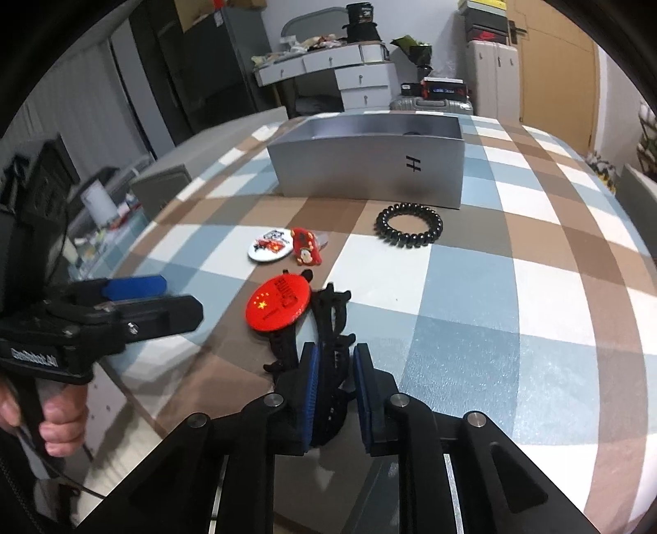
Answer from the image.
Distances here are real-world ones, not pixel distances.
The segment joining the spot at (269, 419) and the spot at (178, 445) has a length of 3 cm.
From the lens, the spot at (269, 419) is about 7 cm away.
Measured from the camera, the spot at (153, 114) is 180 cm away.
